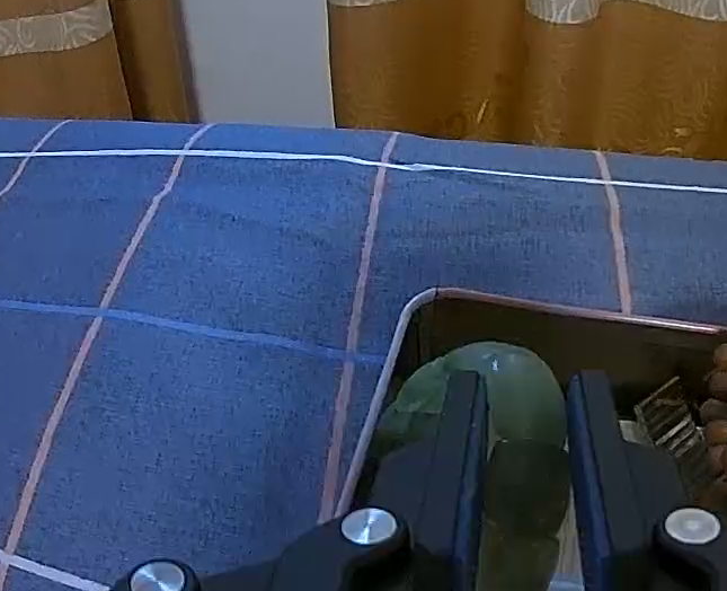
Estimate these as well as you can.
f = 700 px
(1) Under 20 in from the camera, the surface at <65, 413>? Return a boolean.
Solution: True
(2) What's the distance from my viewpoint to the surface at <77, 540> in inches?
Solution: 6.9
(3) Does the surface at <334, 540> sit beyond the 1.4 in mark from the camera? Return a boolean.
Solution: True
